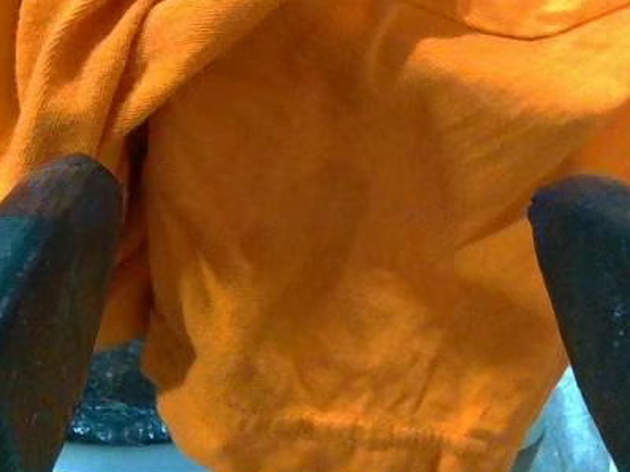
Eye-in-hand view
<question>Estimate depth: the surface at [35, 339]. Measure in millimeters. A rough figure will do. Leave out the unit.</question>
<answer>69</answer>
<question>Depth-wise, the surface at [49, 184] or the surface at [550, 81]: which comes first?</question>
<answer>surface at [49, 184]</answer>
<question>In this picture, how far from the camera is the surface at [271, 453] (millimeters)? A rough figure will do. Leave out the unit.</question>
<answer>161</answer>
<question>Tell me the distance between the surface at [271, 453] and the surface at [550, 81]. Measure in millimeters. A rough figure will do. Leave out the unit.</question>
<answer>107</answer>
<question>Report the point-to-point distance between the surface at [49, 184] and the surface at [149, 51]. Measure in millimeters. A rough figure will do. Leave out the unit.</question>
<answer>31</answer>
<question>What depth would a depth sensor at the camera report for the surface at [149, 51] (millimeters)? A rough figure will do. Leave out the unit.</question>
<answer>103</answer>
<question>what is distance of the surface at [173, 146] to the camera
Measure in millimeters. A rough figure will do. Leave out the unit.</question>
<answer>125</answer>
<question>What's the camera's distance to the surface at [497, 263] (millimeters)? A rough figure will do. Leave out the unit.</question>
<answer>145</answer>
